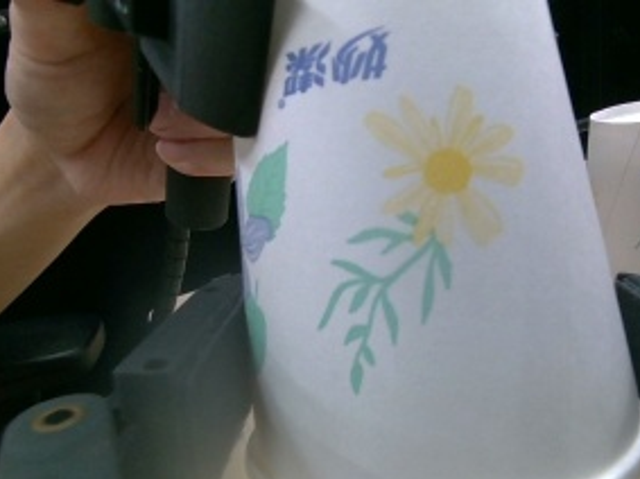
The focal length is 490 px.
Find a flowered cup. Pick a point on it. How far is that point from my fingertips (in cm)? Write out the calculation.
Where the fingertips would meet: pixel (431, 299), depth ≈ 11.2 cm
Flowered cup: pixel (451, 416), depth ≈ 6.0 cm
Ahead = object depth − fingertip depth = 6.0 − 11.2 = -5.2 cm
Right of the fingertips ≈ -0.2 cm
Down from the fingertips ≈ 1.1 cm
Total distance = √(ahead² + right² + down²) = √((-5.2)² + (-0.2)² + 1.1²) = 5.3 cm
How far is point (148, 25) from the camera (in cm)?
7.4
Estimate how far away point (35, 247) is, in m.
0.240
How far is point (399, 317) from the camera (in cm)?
6.0
